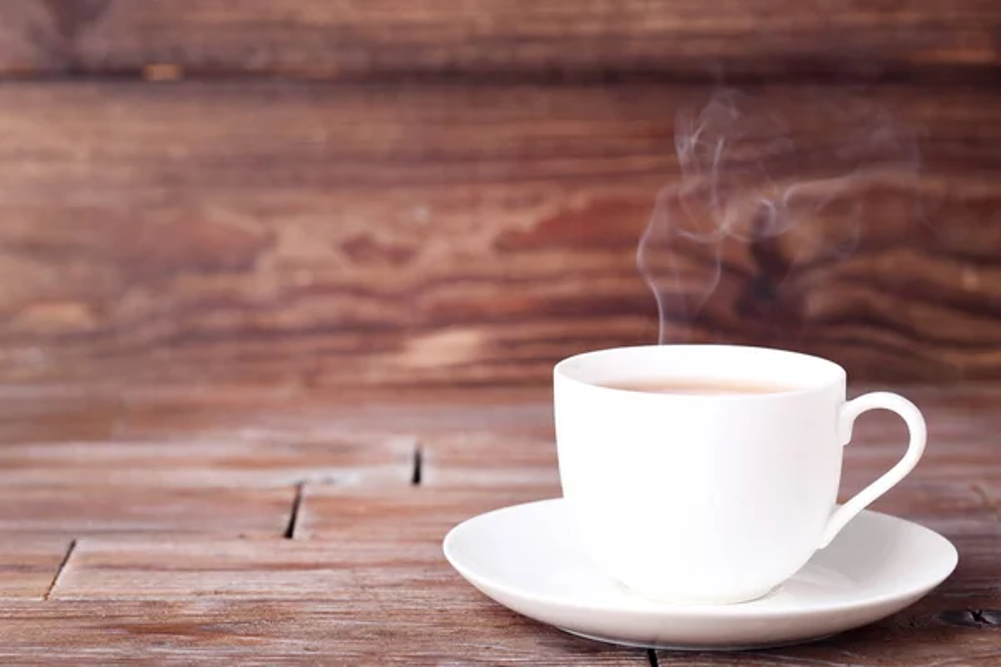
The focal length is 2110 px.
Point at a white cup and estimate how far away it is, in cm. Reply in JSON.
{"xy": [711, 466], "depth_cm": 60.4}
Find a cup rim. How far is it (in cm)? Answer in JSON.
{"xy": [706, 347], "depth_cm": 68.1}
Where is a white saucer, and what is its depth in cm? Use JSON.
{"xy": [619, 616], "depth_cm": 58.3}
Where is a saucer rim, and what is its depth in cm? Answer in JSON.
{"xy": [703, 607], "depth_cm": 59.0}
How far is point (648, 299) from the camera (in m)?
1.00
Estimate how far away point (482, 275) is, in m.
1.00
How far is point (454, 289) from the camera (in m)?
1.00
